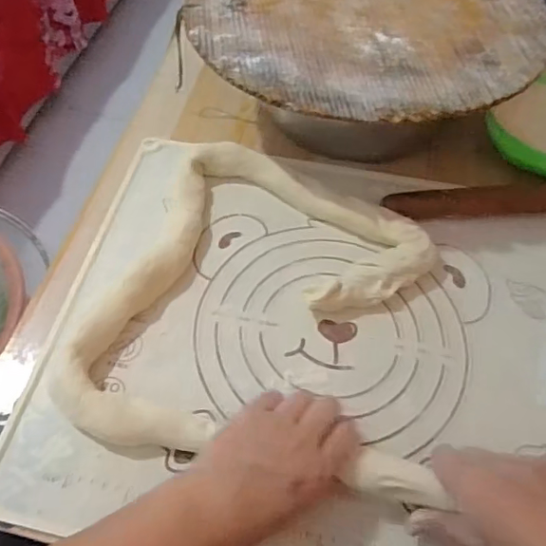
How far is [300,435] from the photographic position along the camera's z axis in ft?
1.175

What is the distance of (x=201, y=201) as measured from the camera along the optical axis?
21.36 inches

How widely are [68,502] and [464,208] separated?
0.443 m

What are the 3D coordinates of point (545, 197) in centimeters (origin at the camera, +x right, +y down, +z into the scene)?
(27.7, -7.8, 55.9)

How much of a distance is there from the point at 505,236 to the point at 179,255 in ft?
1.055

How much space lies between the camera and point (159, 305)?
0.484 metres

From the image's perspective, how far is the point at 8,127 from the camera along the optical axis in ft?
4.009

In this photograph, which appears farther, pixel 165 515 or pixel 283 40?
pixel 283 40

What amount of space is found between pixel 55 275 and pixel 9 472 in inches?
6.93

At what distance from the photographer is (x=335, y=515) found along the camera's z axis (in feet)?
1.293

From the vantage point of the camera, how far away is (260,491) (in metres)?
0.340

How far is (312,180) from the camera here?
533 mm

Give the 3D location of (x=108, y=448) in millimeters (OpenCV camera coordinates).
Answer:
(-126, 135, 410)

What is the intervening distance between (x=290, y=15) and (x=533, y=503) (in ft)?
1.493

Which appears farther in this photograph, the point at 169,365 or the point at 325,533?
the point at 169,365

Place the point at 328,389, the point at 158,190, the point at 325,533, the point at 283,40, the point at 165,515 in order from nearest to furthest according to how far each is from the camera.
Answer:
the point at 165,515 → the point at 325,533 → the point at 328,389 → the point at 283,40 → the point at 158,190

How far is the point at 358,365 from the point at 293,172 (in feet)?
0.660

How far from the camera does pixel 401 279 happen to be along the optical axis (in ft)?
1.600

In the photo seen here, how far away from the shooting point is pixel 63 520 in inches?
15.22

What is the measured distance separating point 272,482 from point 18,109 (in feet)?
3.970

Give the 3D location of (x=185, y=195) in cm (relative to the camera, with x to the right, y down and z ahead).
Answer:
(-8.9, -7.9, 54.0)

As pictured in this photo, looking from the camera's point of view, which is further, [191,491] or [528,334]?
[528,334]

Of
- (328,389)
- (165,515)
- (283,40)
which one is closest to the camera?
(165,515)
